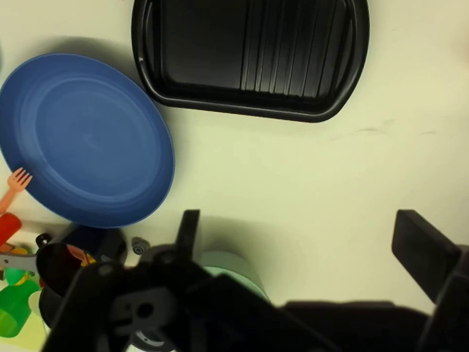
### Quick check: width of the plate @ x=82, y=131? Report lengths in m.
roughly 0.250 m

### how far the pink fork @ x=20, y=179 from the plate @ x=82, y=131
Report lengths in m.
roughly 0.118 m

### Estimate depth: the pink fork. Report lengths in m.
roughly 0.515 m

### In this picture, how far from the camera is the plate @ x=82, y=131? Report lengths in m.
roughly 0.498 m

